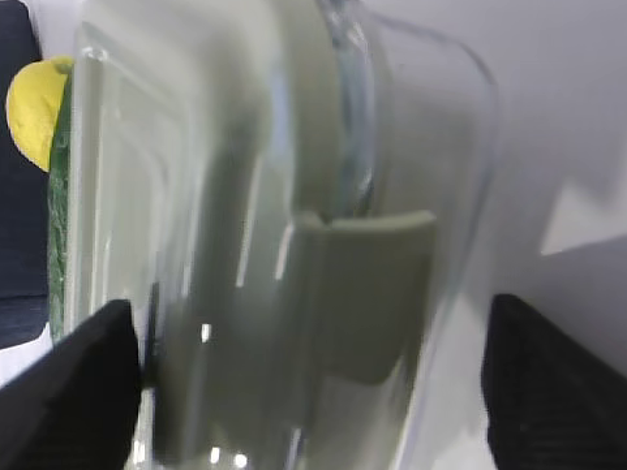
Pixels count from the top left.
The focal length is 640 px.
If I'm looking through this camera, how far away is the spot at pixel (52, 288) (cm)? Its depth is about 28.3 cm.
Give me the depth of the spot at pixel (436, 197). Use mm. Approximately 135 mm.
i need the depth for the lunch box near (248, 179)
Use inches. The camera is 3.4 in from the lunch box near (248, 179).
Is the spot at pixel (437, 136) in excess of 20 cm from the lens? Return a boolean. False
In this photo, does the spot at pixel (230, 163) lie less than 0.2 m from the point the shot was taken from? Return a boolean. True
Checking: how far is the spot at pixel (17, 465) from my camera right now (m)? Close to 0.073 m.
